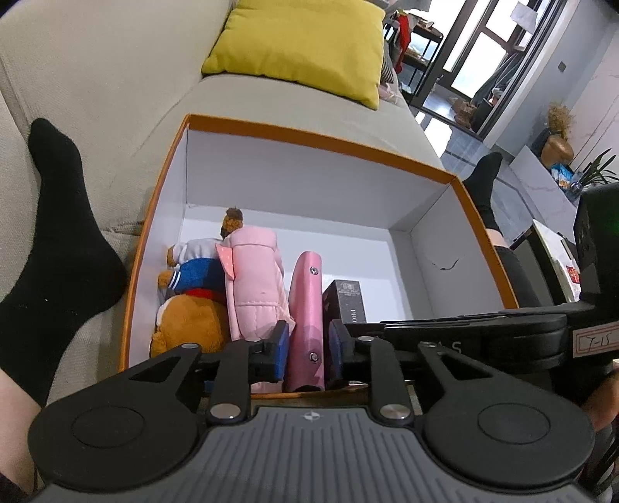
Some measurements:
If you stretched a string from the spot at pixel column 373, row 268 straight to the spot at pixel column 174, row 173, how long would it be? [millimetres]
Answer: 235 millimetres.
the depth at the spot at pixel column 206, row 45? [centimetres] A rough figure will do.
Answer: 52 centimetres.
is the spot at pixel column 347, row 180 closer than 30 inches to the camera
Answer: Yes.
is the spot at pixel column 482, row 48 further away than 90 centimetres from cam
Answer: Yes.
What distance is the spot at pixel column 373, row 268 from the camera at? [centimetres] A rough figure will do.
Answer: 33 centimetres.
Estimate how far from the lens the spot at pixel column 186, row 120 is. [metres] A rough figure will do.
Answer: 0.21 metres.
